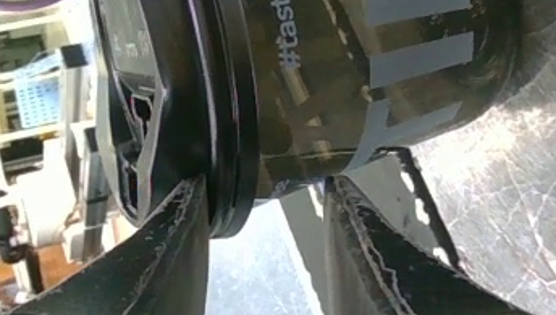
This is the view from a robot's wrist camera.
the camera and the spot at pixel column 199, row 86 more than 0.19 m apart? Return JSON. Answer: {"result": false}
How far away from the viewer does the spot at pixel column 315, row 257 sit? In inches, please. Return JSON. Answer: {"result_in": 13.3}
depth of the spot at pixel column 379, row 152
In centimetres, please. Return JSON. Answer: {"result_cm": 16.8}
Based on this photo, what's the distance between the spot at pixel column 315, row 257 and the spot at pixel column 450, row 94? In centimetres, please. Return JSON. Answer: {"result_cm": 17.9}
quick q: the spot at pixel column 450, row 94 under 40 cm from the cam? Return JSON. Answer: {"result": true}
